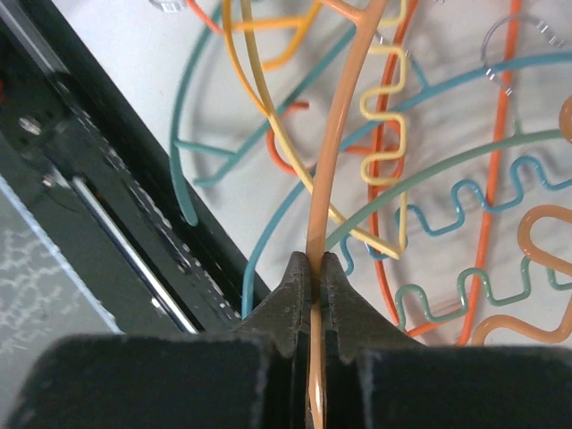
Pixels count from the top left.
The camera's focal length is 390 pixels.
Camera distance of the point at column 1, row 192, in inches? The depth is 16.3 in.
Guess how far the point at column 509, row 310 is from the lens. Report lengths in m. It's 0.310 m away.
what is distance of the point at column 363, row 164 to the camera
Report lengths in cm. Depth: 28.2 cm.
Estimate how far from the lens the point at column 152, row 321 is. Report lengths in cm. Estimated at 39.8 cm.
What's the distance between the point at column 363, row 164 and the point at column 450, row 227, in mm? Looks like 94 mm.
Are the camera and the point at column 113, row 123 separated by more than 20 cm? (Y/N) Y
